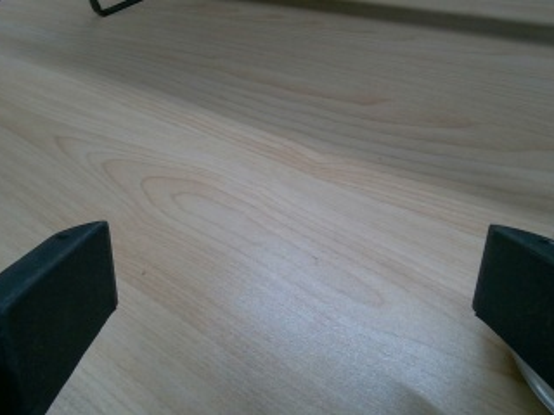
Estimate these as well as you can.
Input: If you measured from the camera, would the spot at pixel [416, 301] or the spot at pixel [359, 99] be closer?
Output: spot at pixel [416, 301]
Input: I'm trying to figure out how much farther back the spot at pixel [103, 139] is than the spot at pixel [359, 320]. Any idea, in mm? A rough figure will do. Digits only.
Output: 62
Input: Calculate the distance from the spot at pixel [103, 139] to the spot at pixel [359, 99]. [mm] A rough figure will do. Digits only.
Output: 123
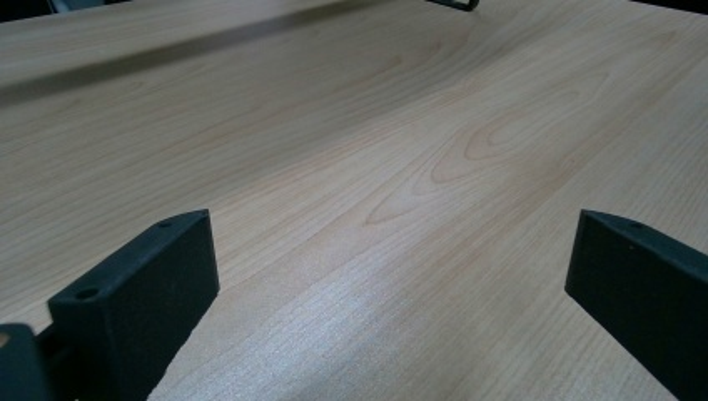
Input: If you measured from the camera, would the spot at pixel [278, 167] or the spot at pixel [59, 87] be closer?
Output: spot at pixel [278, 167]
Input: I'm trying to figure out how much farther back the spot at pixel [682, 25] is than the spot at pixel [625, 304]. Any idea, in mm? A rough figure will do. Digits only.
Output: 440
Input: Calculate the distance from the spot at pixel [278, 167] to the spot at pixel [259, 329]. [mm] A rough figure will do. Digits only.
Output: 135
